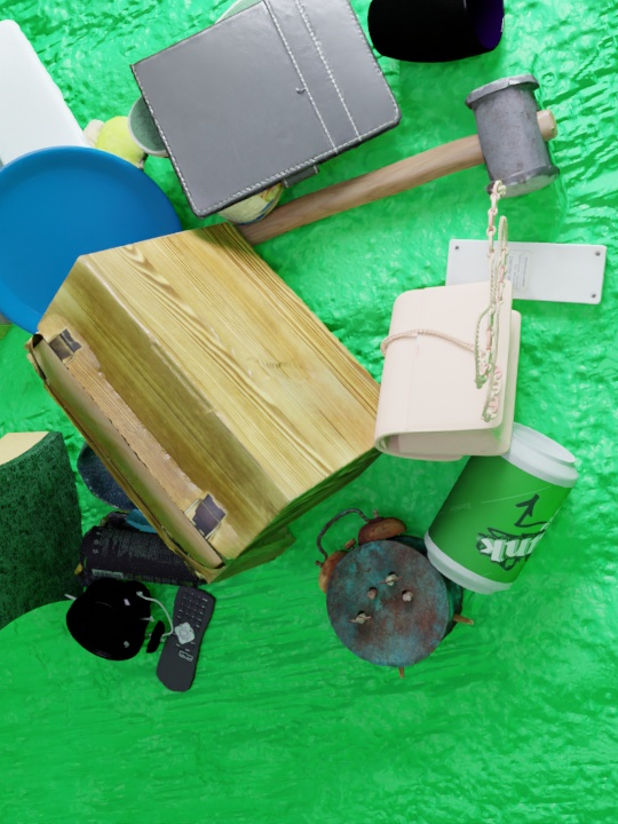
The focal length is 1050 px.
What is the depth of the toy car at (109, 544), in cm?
116.3
